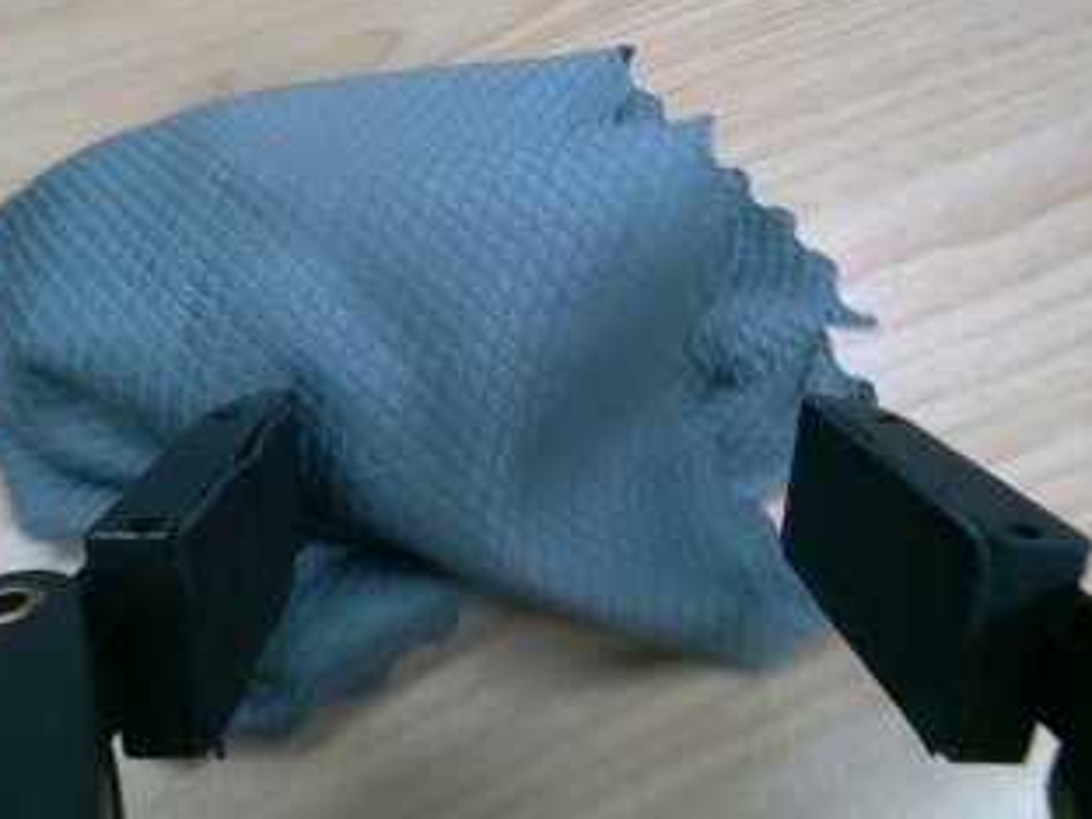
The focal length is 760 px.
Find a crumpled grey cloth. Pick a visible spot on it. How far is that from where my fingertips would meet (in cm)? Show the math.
Where the fingertips would meet: pixel (537, 450), depth ≈ 11.4 cm
Crumpled grey cloth: pixel (432, 309), depth ≈ 9.8 cm
Ahead = object depth - fingertip depth = 9.8 - 11.4 = -1.6 cm
Right of the fingertips ≈ -1.5 cm
Down from the fingertips ≈ -1.9 cm
Distance = √(ahead² + right² + down²) = √((-1.6)² + (-1.5)² + (-1.9)²) = 2.9 cm
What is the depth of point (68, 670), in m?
0.055
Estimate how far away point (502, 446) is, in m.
0.098
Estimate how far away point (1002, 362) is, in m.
0.140
